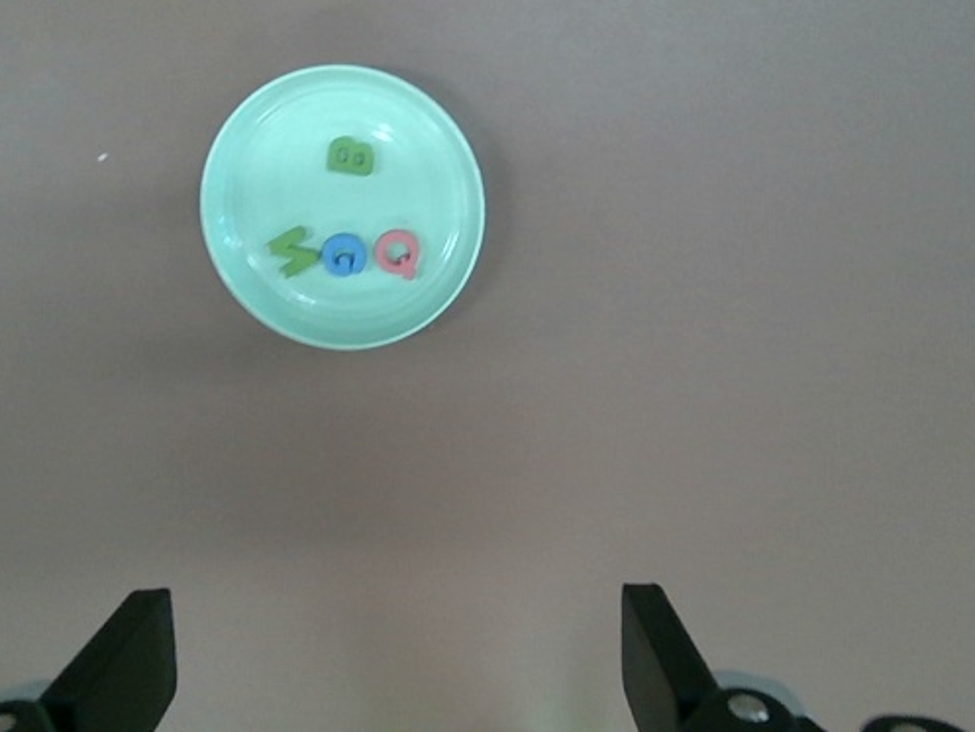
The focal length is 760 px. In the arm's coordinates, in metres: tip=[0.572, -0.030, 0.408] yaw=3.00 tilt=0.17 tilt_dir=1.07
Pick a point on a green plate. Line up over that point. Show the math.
Green plate: pixel (340, 191)
Where the gripper would land: (460, 251)
Gap right in the image ≈ -0.087 m
Gap up in the image ≈ 0.043 m
Image right, in the arm's axes = (cos(yaw), sin(yaw)) = (cos(3.00), sin(3.00)) = (-0.990, 0.141)
Image up, in the arm's axes = (-sin(yaw), cos(yaw)) = (-0.141, -0.990)
Move = gap right · image right + gap up · image up = -0.087 · (-0.990, 0.141) + 0.043 · (-0.141, -0.990) = (0.080, -0.055) m
New position = tip + move = (0.572, -0.030) + (0.080, -0.055) = (0.652, -0.085) m
Length of the move = √(0.080² + (-0.055)²) = 0.097 m
Lined up to begin with (within 0.02 m)? 0.097 ≥ 0.02, so no
